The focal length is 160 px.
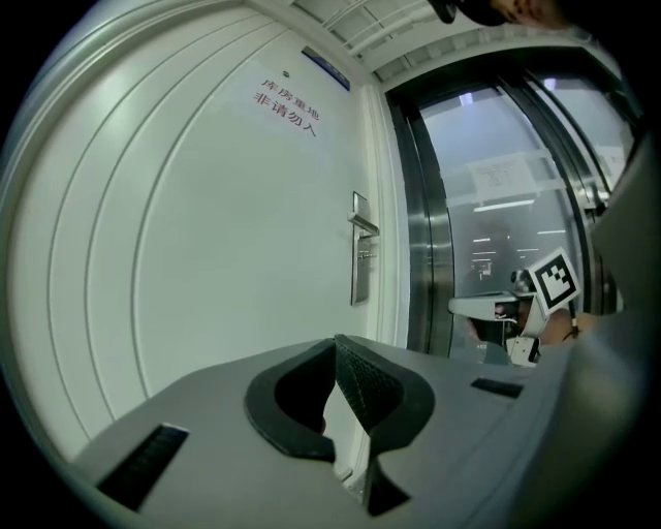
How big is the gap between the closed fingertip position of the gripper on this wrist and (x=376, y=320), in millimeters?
381

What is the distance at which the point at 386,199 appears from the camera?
1.752 ft

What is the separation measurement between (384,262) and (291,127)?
18.45 inches

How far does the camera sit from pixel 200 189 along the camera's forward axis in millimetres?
184

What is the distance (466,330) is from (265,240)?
899 mm

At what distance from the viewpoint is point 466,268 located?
0.628m

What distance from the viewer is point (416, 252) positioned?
72.7cm

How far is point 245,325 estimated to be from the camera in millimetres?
223

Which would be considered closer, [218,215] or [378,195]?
[218,215]

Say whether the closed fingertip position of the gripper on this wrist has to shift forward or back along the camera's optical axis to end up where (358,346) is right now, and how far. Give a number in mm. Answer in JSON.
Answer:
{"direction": "back", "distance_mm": 19}

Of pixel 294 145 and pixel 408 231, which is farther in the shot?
pixel 408 231

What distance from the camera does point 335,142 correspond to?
419 mm

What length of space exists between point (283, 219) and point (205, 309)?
20.6 centimetres

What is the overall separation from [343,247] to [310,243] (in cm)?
10.7

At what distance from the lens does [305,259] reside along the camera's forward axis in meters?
0.319

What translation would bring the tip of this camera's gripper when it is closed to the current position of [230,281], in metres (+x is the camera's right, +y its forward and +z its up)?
(-0.168, 0.105, 0.023)

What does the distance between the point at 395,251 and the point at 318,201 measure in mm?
317

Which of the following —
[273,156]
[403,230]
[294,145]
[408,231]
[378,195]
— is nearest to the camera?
[273,156]

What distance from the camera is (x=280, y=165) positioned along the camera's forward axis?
0.941 ft

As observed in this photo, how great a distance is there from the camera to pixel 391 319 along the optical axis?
480mm

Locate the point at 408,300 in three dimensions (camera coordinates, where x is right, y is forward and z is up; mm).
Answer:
(336, 649, -171)

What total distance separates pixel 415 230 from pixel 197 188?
0.852m

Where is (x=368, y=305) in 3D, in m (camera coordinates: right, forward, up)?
(0.107, 0.467, -0.135)

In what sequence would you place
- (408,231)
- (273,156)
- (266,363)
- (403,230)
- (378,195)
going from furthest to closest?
(408,231) → (403,230) → (378,195) → (273,156) → (266,363)

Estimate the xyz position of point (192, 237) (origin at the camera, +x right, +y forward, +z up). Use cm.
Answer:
(-20.4, 17.8, 3.6)

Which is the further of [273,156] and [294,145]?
[294,145]

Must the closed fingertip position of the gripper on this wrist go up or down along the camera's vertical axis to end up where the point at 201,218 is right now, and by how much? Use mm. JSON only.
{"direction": "up", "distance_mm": 119}
